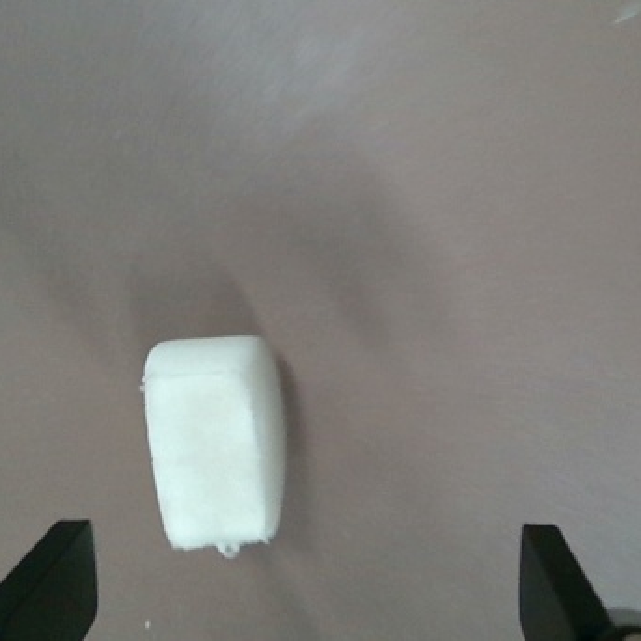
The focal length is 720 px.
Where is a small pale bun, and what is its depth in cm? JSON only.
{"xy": [218, 438], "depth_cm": 19.6}
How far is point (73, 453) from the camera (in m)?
0.24
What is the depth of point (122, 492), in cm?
24.1
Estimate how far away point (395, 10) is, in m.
0.23
